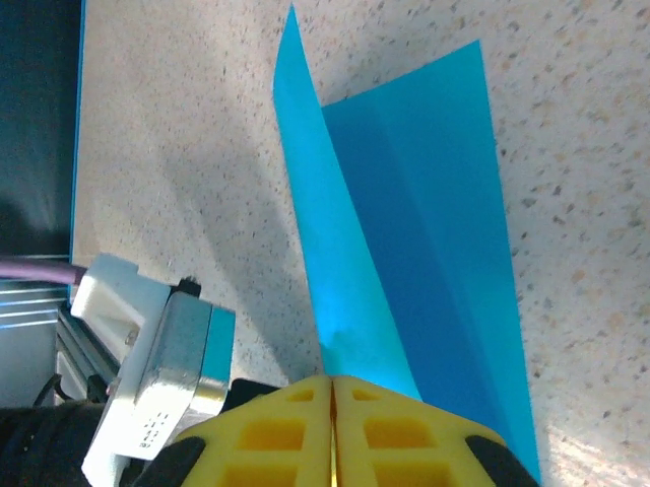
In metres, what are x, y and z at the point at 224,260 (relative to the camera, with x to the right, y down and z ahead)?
(-0.073, 0.009, 0.287)

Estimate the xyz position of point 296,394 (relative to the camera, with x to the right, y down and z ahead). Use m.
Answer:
(-0.006, 0.030, 0.081)

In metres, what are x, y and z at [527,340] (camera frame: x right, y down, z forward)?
(0.072, 0.033, 0.142)

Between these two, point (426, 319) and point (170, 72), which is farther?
point (170, 72)

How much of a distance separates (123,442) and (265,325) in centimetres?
13.2

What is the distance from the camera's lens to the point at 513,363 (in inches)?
5.73

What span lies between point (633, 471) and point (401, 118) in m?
0.152

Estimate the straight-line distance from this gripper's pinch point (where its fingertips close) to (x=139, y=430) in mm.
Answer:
68

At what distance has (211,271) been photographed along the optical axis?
30.0 centimetres

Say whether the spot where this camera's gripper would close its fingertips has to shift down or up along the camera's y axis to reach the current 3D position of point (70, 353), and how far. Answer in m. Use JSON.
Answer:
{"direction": "down", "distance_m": 0.127}

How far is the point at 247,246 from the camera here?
26.7cm

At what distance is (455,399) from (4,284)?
2.311 feet

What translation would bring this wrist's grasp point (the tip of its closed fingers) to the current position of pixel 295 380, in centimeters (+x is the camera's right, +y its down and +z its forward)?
(-2.0, 4.3, 13.9)

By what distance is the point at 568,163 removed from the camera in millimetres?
133

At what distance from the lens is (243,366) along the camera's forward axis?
0.270m

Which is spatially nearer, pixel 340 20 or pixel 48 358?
pixel 340 20

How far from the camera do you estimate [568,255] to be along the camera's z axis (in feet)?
0.437

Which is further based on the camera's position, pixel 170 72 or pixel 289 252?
pixel 170 72

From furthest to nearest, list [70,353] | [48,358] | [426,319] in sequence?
[48,358], [70,353], [426,319]

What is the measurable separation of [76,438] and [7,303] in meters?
0.595

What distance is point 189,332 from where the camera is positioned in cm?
12.6

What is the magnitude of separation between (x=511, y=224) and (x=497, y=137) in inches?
1.33

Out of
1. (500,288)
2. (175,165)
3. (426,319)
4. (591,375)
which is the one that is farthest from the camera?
(175,165)

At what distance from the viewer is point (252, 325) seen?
10.31 inches

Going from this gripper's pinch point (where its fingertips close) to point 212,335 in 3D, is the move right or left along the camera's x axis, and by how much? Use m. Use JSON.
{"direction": "left", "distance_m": 0.039}

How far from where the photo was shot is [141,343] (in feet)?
0.395

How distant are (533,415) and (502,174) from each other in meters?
0.088
